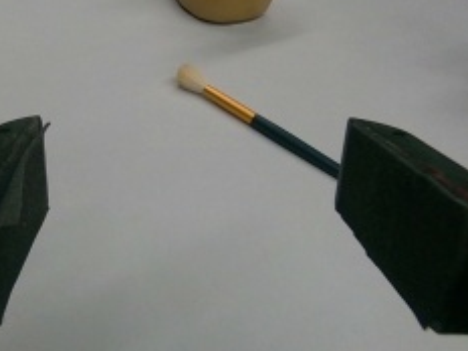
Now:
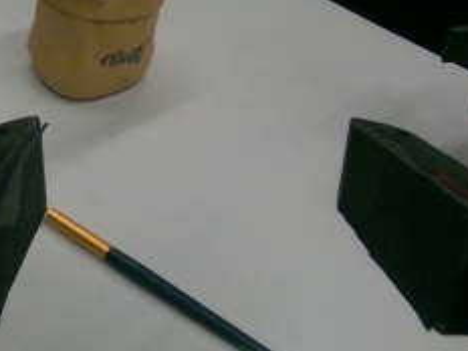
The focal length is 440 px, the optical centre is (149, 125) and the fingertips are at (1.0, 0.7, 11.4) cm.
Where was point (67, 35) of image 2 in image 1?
out of view
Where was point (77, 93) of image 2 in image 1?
[214, 17]
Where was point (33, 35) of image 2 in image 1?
out of view
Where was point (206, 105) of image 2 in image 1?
[320, 38]
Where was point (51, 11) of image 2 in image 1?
out of view
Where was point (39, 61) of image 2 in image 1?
out of view
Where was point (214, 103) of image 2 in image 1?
[327, 38]
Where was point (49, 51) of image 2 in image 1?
out of view
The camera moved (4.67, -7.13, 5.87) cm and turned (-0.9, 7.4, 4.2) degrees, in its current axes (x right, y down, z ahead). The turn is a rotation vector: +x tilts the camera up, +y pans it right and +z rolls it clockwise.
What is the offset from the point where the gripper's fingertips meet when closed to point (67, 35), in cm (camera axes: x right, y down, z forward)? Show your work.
Match in image 1: out of view, so can't triangulate
Estimated depth: about 26.2 cm
Right of the camera = (x - centre x) * depth / focal length = (67 - 149) * 26.2 / 440 = -4.9 cm
Down from the camera = (y - centre y) * depth / focal length = (35 - 125) * 26.2 / 440 = -5.4 cm
Offset = (right, down, depth) - fingertips = (-4.9, -5.4, 26.2) - (1.0, 0.7, 11.4) = (-5.9, -6.1, 14.8) cm
Would the fingertips close on that exact spot? no
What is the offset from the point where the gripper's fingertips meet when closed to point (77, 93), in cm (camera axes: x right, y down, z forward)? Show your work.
Match in image 1: (214, 17)
Lens distortion: small
With the camera's turn undone = (214, 17) rotated by (0.9, -7.4, -4.2) degrees = (149, 8)
Disparity in y = 8 - 93 = -85 px
Pixels from centre = 8 - 125 = -117 px
Depth = (focal length * move down - pixels from centre * move ahead) / disparity = (440 * (-7.13) - (-117) * 5.87) / (-85) = (-3137.2 - (-686.79)) / (-85) = -2450.41 / (-85) = 28.8 cm
Right of the camera = (x - centre x) * depth / focal length = (77 - 149) * 28.8 / 440 = -4.7 cm
Down from the camera = (y - centre y) * depth / focal length = (93 - 125) * 28.8 / 440 = -2.1 cm
Offset = (right, down, depth) - fingertips = (-4.7, -2.1, 28.8) - (1.0, 0.7, 11.4) = (-5.7, -2.8, 17.4) cm
Would the fingertips close on that exact spot? no
